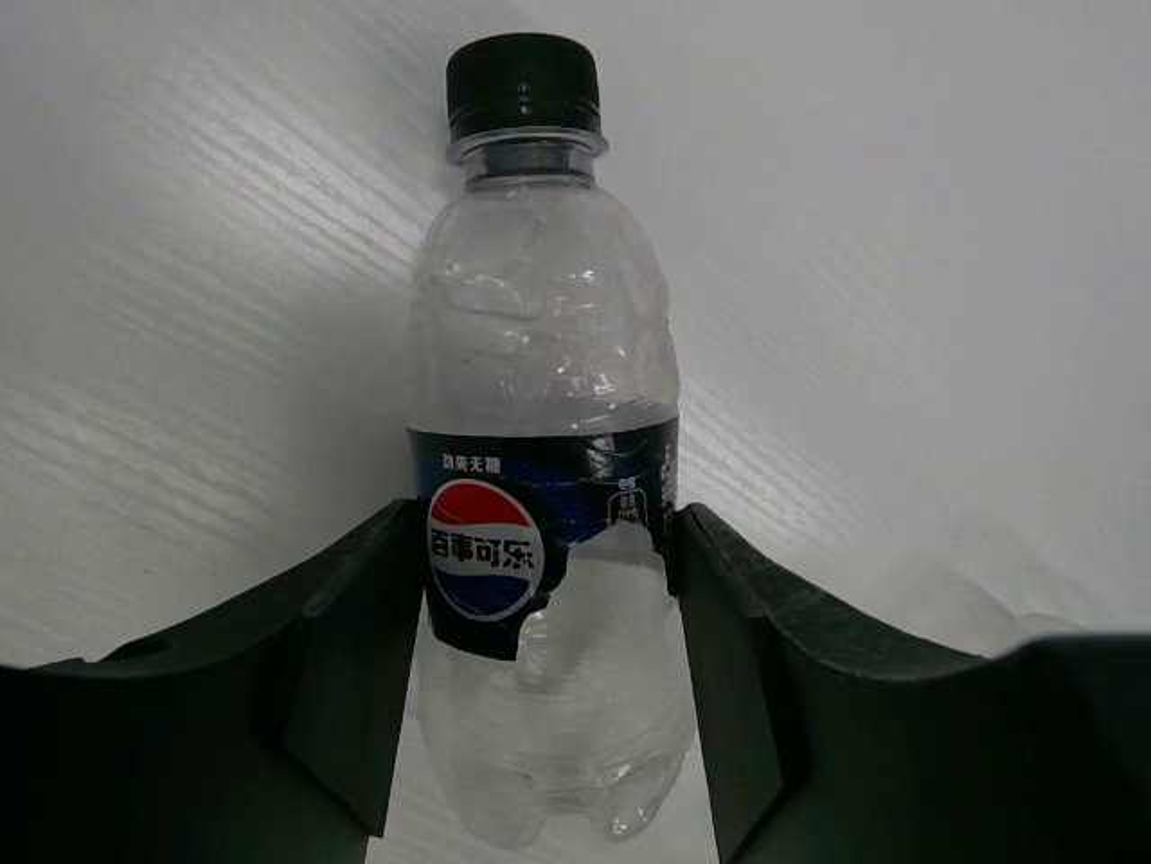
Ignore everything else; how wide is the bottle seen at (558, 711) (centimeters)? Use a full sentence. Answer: In reality, the bottle seen at (558, 711) is 4.9 centimeters wide.
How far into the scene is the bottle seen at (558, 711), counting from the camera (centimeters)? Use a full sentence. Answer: The distance between the lens and the bottle seen at (558, 711) is 12.8 centimeters.
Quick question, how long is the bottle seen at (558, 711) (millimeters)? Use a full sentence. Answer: From one end to the other, the bottle seen at (558, 711) is roughly 142 millimeters.
